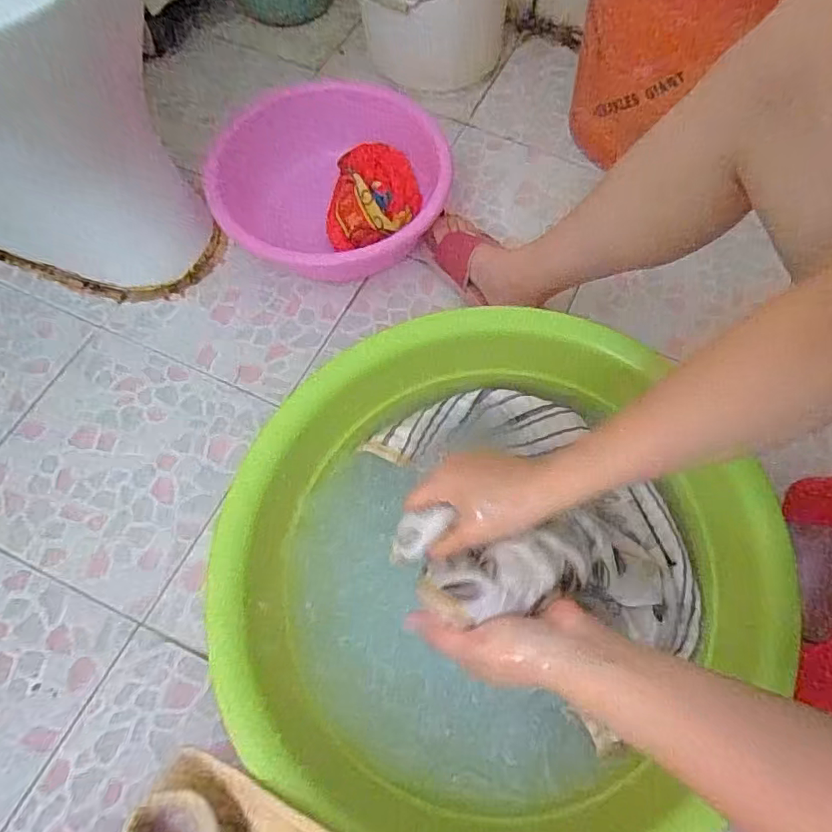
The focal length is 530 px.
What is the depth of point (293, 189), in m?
0.734
